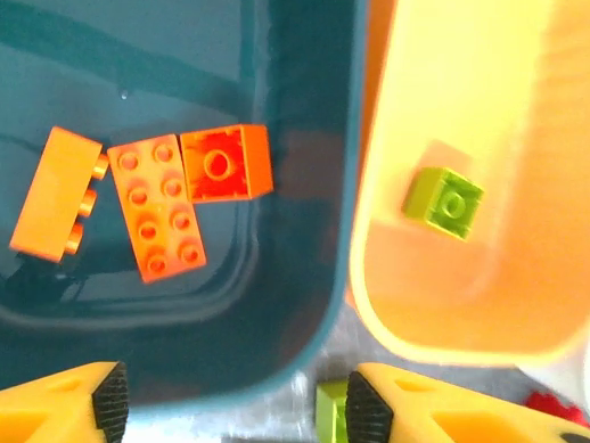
If the orange lego located at (48, 231) should be pushed away from the small green lego located at (443, 199), do the fingers go on its left or right side in the camera image?
Answer:
right
Of the orange lego located at (48, 231) and the small green lego located at (443, 199), how many sit further right in the photo than the small green lego located at (443, 199): none or one?
Answer:
none
To slide the orange bin located at (483, 83) to the nearest side edge of the photo, which way should it move, right or left?
Answer:
right
